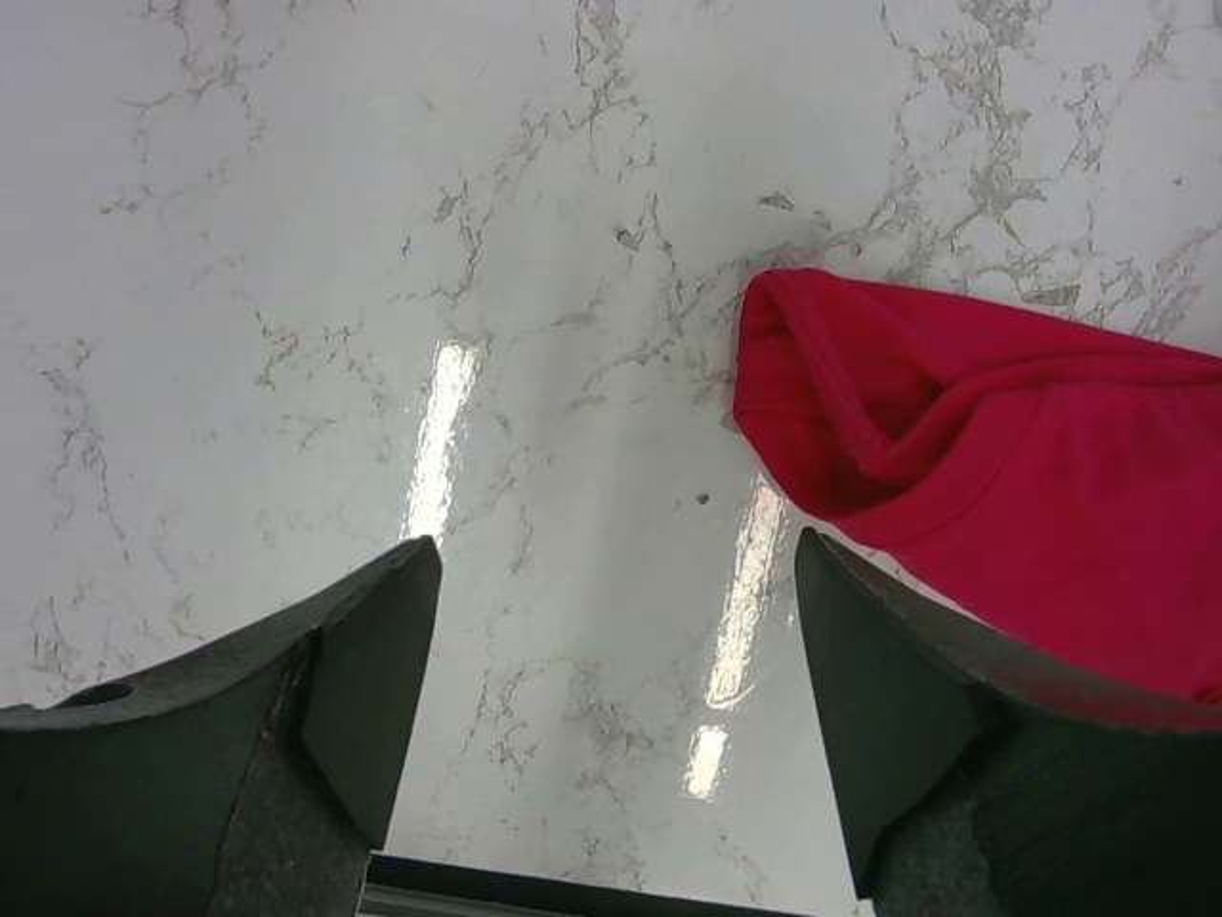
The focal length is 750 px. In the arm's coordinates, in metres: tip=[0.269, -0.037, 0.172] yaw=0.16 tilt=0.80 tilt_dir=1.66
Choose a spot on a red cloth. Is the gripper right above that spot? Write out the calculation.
Red cloth: pixel (1028, 457)
Where the gripper would land: (587, 475)
Gap right in the image: about 0.164 m
Gap up in the image: about 0.009 m
Image right, in the arm's axes = (cos(yaw), sin(yaw)) = (cos(0.16), sin(0.16)) = (0.987, 0.159)
Image up, in the arm's axes = (-sin(yaw), cos(yaw)) = (-0.159, 0.987)
Move = gap right * image right + gap up * image up = 0.164 * (0.987, 0.159) + 0.009 * (-0.159, 0.987) = (0.160, 0.035) m
Target = tip + move = (0.269, -0.037) + (0.160, 0.035) = (0.429, -0.002) m
Length of the move = sqrt(0.160^2 + 0.035^2) = 0.164 m
Lined up (within 0.02 m)? 0.164 >= 0.02, so no
